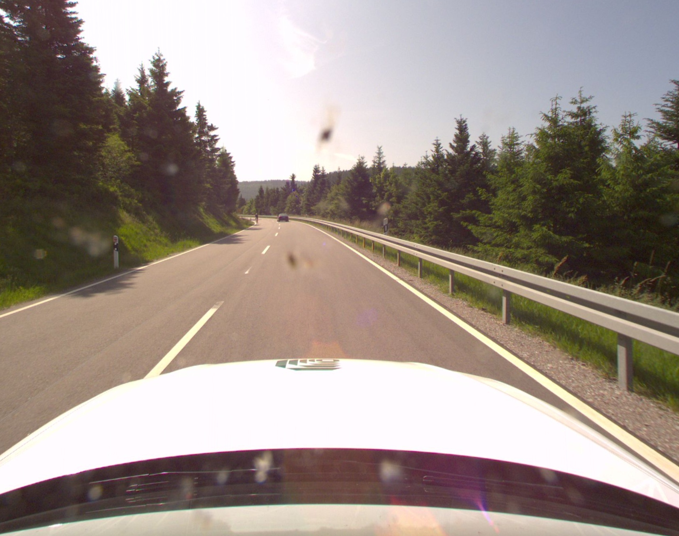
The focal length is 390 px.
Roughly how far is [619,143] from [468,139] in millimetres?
12051

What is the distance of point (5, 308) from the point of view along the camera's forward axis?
694 cm

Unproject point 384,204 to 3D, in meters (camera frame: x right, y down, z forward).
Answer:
(5.23, -7.75, 48.05)

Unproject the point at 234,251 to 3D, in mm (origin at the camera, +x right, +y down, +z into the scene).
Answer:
(-4552, -702, 16332)

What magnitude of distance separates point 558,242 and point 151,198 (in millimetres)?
23465

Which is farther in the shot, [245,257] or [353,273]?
[245,257]

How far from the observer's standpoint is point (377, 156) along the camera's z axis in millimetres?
51319

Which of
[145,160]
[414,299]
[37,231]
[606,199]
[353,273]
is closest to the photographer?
[414,299]

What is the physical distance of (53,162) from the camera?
1606 cm

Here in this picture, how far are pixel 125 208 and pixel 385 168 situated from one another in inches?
1372

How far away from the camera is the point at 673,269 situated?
15.0 meters

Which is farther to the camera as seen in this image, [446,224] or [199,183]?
[199,183]

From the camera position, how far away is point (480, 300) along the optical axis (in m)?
6.92

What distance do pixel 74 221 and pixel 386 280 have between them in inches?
521

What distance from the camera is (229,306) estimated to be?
6.55 m

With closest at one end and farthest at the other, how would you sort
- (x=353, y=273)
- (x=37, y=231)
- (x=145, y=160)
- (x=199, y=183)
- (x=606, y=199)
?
(x=353, y=273), (x=37, y=231), (x=606, y=199), (x=145, y=160), (x=199, y=183)

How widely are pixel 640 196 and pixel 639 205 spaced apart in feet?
1.97

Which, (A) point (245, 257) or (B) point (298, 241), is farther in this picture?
(B) point (298, 241)

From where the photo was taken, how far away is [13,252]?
33.4 ft

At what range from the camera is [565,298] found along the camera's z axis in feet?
14.9

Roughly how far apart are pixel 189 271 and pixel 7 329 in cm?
545

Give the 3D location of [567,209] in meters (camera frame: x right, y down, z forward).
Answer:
(7.96, -2.12, 14.58)

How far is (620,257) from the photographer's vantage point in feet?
51.1
